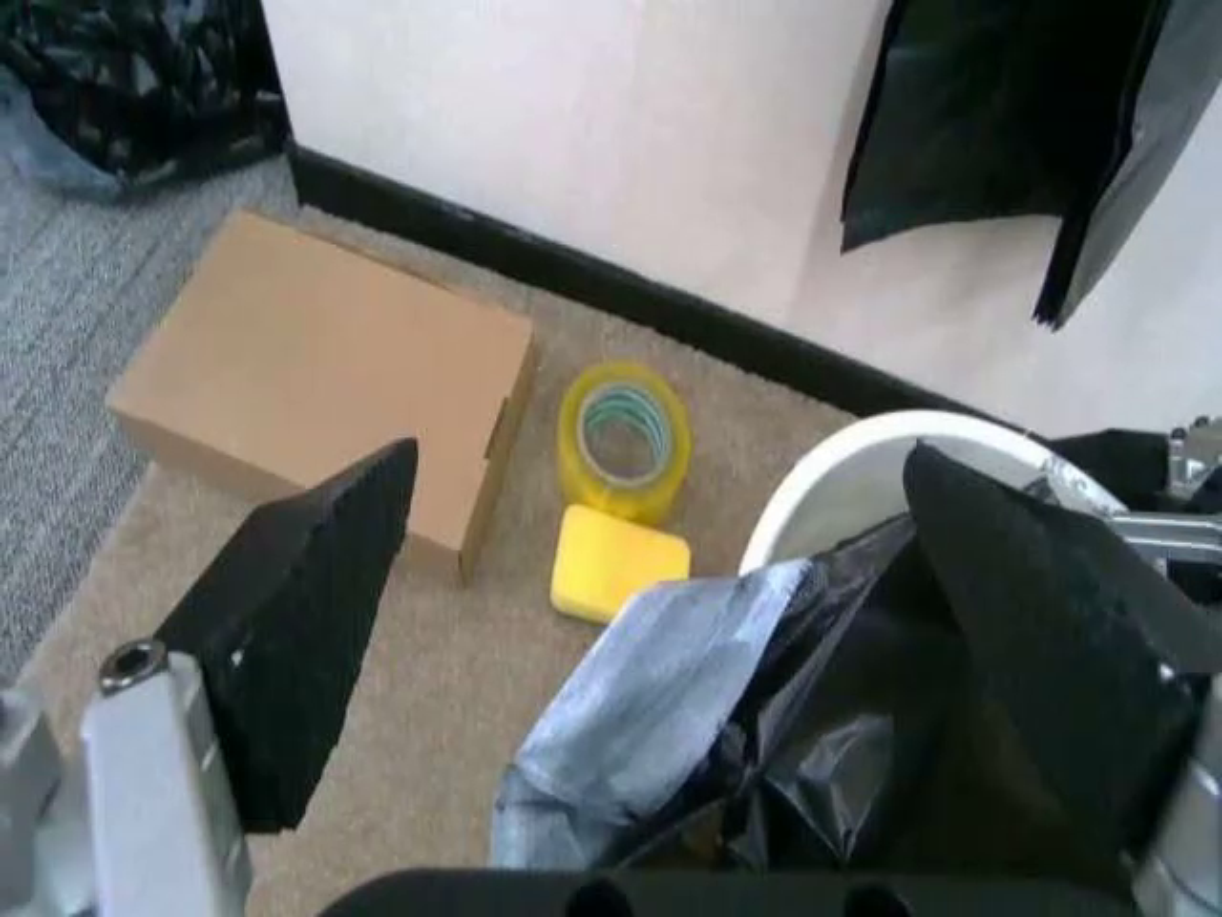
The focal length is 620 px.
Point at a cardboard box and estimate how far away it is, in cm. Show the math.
Position in the image: (298, 354)
Edge pixels: (161, 322), (507, 456)
Size in pixels = sqrt((507 - 161)**2 + (456 - 322)**2) = 371 px
Actual size ~ 29.7 cm
Distance from the camera = focal length * actual size / size in pixels = 620 * 29.7 / 371 = 49.6 cm
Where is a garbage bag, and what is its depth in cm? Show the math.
Position in the image: (1012, 106)
Edge pixels: (869, 97), (1167, 172)
Size in pixels = sqrt((1167 - 869)**2 + (172 - 97)**2) = 307 px
Actual size ~ 18.6 cm
Distance from the camera = focal length * actual size / size in pixels = 620 * 18.6 / 307 = 37.6 cm
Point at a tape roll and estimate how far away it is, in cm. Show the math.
Position in the image: (625, 392)
Edge pixels: (559, 423), (690, 456)
Size in pixels = sqrt((690 - 559)**2 + (456 - 423)**2) = 135 px
Actual size ~ 12.0 cm
Distance from the camera = focal length * actual size / size in pixels = 620 * 12.0 / 135 = 55.1 cm
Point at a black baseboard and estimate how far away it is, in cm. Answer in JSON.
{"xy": [367, 199], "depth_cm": 64.4}
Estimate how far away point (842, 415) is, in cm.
65.1
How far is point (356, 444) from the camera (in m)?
0.49
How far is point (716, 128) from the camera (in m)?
0.51
